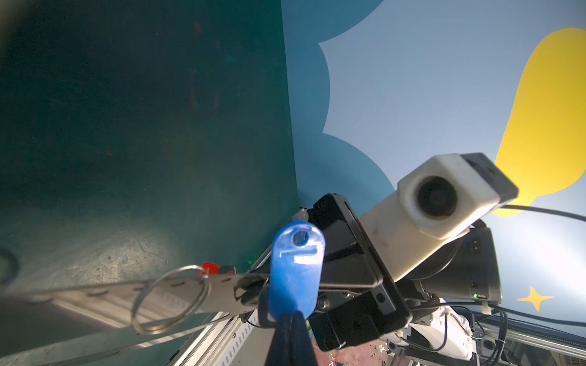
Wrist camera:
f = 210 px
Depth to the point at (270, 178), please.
Looks like 526 mm.

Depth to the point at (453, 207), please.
Looks like 105 mm.

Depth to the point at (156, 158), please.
Looks like 269 mm.

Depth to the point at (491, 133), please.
Looks like 492 mm.

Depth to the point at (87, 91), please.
Looks like 210 mm.

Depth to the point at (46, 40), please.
Looks like 188 mm.

